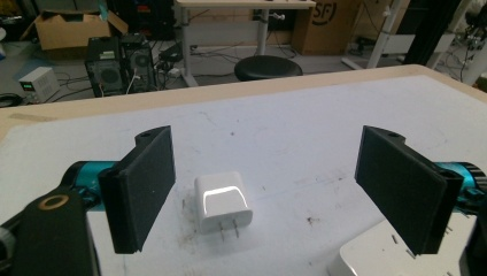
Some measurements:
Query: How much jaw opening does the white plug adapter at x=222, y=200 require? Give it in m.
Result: The white plug adapter at x=222, y=200: about 0.044 metres.
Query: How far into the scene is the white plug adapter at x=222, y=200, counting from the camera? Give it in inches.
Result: I'd say 8.9 inches.
